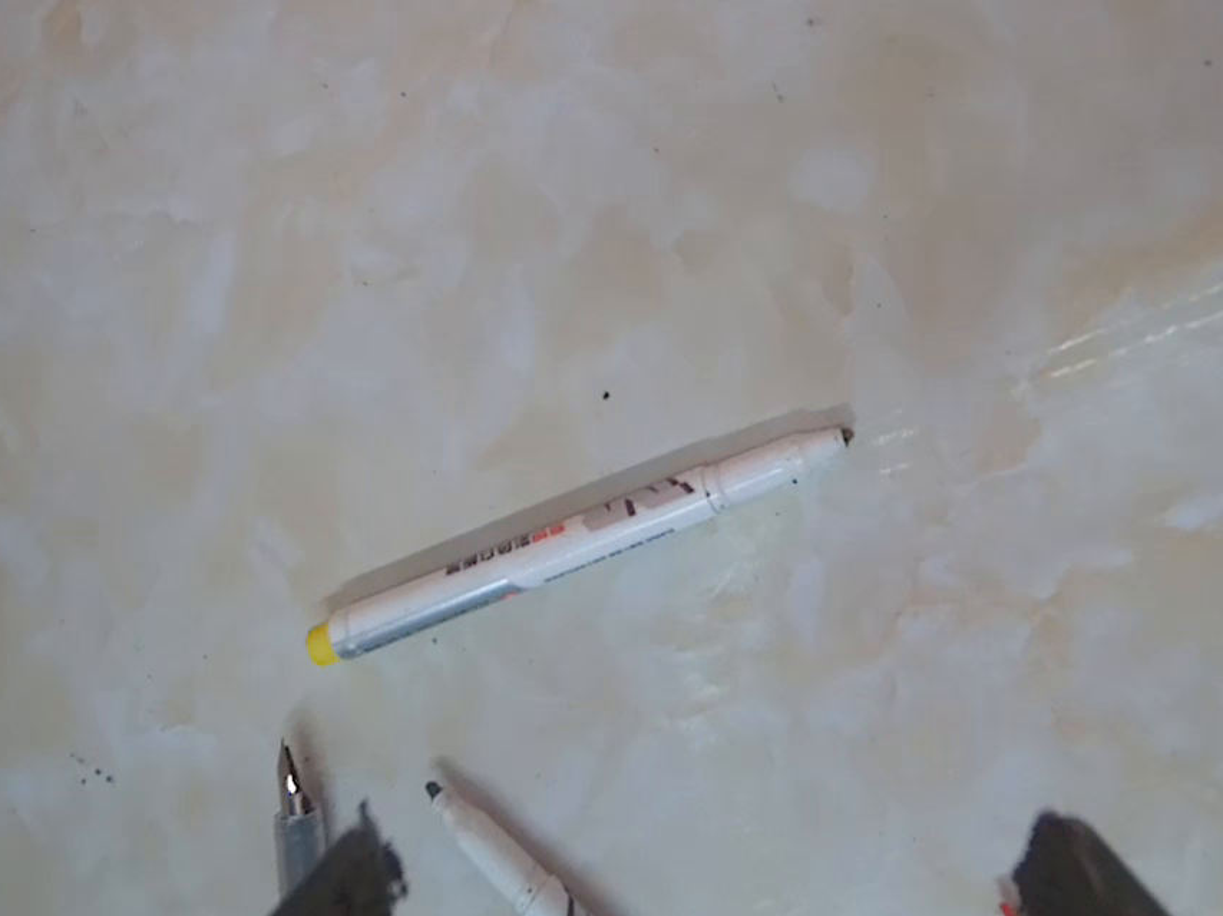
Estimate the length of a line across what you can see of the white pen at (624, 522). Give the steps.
Actual span ~ 13.3 cm
Opposite edges: (307, 646), (851, 434)
Span in pixels = sqrt((851 - 307)**2 + (646 - 434)**2) = 584 px
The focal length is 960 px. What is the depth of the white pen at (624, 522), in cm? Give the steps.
Depth = focal length * actual span / span in pixels = 960 * 13.3 / 584 = 21.9 cm
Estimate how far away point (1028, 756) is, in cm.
18.5
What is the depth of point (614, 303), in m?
0.210
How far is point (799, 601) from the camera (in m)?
0.198
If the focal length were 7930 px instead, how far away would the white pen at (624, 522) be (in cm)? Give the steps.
Depth = focal length * actual span / span in pixels = 7930 * 13.3 / 584 = 180.6 cm
